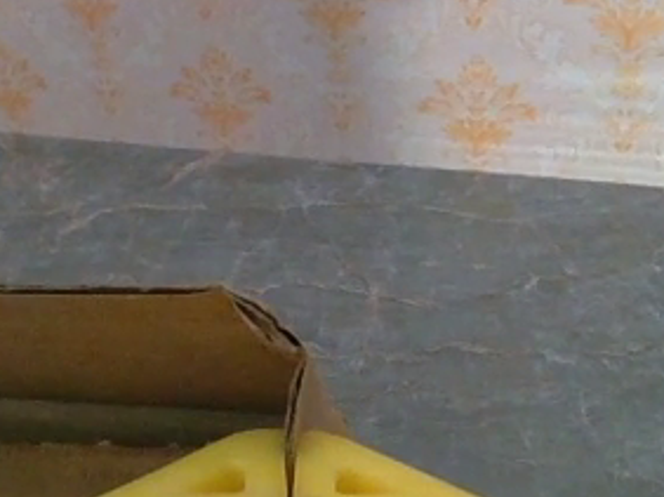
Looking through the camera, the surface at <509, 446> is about 33 cm away.
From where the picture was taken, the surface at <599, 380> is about 35 cm away.
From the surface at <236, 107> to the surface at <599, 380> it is 25 cm.
